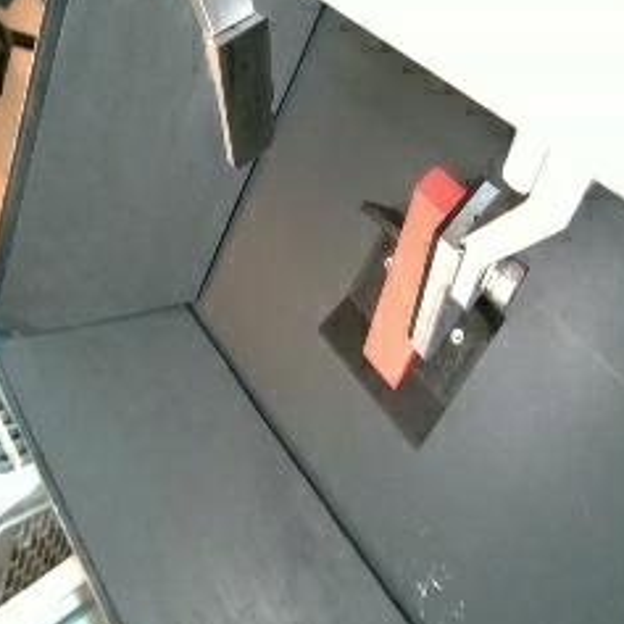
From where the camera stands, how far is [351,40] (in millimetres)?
387

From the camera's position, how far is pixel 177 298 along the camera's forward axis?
0.506 meters

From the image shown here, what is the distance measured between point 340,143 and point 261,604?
344 mm

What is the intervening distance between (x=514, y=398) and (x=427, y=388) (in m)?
0.070

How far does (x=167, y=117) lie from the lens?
41.8 cm

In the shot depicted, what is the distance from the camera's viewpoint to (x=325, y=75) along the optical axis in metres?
0.403

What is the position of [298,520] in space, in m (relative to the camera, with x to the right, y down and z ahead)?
(-0.014, 0.161, 0.425)

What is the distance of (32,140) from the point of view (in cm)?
41.9

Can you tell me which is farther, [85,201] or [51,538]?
[51,538]

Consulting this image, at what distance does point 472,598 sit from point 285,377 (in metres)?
0.238

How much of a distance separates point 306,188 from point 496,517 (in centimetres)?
29.0

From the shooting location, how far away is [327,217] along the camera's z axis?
16.26 inches

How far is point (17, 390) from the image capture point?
47.3 cm

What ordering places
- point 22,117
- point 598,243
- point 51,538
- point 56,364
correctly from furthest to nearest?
1. point 51,538
2. point 56,364
3. point 22,117
4. point 598,243

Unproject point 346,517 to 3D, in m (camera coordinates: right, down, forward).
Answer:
(0.036, 0.160, 0.428)

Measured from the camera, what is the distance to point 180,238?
473 millimetres

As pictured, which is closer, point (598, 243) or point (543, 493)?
point (598, 243)

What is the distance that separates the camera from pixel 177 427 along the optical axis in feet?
1.507

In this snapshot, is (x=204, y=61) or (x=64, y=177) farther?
(x=64, y=177)

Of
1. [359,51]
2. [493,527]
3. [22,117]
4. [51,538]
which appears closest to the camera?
[493,527]

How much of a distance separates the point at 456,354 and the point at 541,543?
13.4cm

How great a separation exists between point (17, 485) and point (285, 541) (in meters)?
0.734

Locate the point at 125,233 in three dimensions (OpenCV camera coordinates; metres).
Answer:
(-0.213, -0.068, 0.464)
